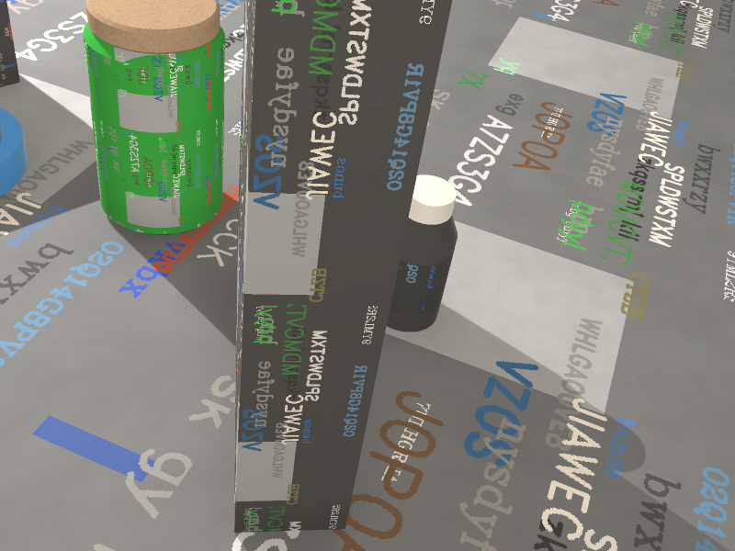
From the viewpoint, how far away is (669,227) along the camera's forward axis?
2.090ft

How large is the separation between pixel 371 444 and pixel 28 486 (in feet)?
0.567

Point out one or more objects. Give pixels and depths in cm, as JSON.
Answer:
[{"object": "jar", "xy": [157, 110], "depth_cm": 48.5}]

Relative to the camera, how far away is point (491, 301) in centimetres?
54.7

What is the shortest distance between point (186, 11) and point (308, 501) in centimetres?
28.4

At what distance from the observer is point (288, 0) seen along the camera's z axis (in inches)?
8.82

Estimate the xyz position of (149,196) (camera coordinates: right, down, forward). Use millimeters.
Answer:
(-138, -50, 524)

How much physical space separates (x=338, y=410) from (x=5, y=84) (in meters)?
0.473

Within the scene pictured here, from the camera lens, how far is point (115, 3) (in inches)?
18.68

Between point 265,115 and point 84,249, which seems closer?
point 265,115

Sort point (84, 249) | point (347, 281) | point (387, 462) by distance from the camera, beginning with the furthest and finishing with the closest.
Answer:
point (84, 249)
point (387, 462)
point (347, 281)

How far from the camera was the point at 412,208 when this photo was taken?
46.5cm

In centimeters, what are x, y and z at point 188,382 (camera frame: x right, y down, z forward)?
(-10.0, 6.0, 46.3)

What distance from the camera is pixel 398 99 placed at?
0.248m

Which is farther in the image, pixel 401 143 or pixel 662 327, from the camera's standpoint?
pixel 662 327

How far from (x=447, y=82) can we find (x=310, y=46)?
55.3 cm

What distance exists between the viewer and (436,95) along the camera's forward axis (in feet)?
2.449

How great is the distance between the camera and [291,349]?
1.037 ft
